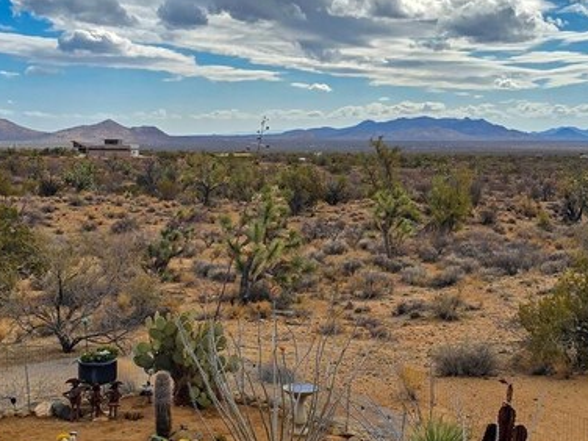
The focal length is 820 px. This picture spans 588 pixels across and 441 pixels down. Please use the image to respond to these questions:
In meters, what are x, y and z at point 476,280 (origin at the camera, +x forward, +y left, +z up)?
(20.73, -4.65, -1.54)

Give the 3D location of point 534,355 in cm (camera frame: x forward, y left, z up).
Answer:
(1278, -378, -213)

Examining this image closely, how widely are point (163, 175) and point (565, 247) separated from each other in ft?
86.1

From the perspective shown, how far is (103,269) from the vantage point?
55.8ft

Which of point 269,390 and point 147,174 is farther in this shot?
point 147,174

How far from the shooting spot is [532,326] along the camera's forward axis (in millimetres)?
13049

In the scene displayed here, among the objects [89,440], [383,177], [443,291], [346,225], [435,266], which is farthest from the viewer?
[383,177]

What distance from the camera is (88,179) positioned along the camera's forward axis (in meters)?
46.1

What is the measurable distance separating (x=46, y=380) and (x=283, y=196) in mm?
22371

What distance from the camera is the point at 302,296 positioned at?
737 inches

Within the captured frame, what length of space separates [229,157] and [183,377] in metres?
38.3

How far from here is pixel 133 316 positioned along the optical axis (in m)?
16.0

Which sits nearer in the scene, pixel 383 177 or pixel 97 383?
pixel 97 383

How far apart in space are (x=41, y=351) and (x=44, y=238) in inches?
234

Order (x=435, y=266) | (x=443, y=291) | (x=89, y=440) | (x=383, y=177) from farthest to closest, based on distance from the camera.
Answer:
(x=383, y=177) > (x=435, y=266) > (x=443, y=291) > (x=89, y=440)

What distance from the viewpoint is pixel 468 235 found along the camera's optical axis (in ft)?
93.5

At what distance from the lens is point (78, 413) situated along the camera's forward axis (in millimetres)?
10543

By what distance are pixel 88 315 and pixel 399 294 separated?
7834mm

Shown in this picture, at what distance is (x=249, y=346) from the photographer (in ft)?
47.3

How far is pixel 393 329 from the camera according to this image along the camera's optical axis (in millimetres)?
15801

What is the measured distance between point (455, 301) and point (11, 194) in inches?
1163

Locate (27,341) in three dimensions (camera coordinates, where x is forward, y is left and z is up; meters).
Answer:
(14.64, 4.67, -2.13)
